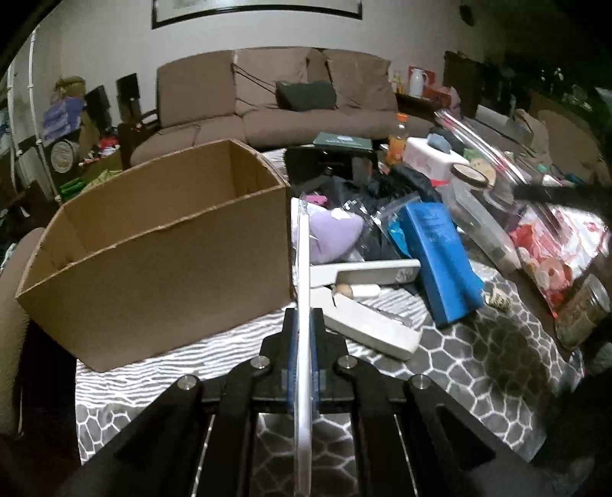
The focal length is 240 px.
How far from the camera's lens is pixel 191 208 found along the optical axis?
32.2 centimetres

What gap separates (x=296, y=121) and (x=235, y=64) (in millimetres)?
686

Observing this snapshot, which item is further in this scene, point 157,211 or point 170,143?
point 170,143

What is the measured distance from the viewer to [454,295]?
243 millimetres

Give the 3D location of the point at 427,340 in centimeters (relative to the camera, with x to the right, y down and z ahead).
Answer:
(14.2, 9.8, 23.8)

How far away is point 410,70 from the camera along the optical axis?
153.0 centimetres

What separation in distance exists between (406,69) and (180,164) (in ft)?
7.74

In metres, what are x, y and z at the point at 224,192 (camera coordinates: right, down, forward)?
(-0.122, -0.098, 0.335)

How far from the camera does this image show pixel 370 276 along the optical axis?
279mm

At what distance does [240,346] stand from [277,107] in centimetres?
146.2

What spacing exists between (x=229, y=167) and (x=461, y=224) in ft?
1.17

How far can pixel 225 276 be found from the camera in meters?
0.20

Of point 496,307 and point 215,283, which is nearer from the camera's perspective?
point 215,283

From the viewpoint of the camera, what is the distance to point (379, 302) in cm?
28.0

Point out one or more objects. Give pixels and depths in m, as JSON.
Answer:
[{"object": "honeycomb-patterned grey cloth", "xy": [477, 374], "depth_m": 0.196}, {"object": "thin white flat sheet", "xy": [303, 275], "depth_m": 0.139}, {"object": "open brown corrugated cardboard box", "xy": [153, 268], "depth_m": 0.153}]

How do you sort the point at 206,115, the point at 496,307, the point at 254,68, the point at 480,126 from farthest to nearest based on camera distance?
1. the point at 206,115
2. the point at 254,68
3. the point at 480,126
4. the point at 496,307

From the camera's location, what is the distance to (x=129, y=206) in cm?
26.6

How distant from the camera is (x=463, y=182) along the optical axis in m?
0.39
